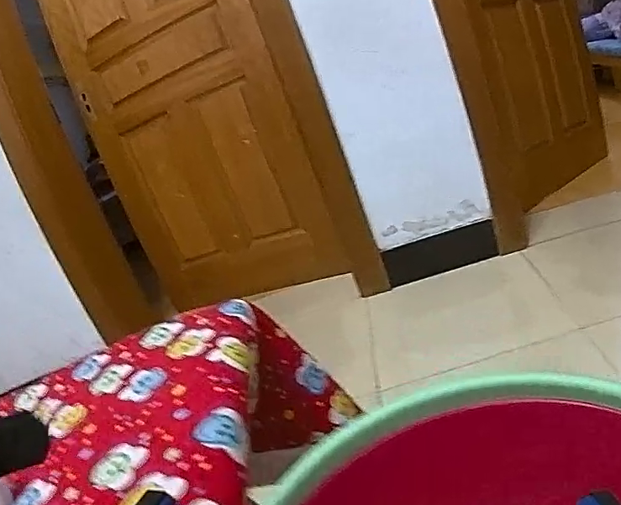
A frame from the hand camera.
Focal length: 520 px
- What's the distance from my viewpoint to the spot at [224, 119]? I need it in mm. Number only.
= 1671
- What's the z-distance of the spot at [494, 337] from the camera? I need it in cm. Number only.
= 116.2
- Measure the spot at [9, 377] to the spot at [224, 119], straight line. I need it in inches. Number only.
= 51.0
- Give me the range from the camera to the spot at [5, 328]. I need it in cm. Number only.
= 170.4
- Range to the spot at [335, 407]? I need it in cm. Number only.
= 46.8
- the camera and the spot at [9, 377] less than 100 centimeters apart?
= No.
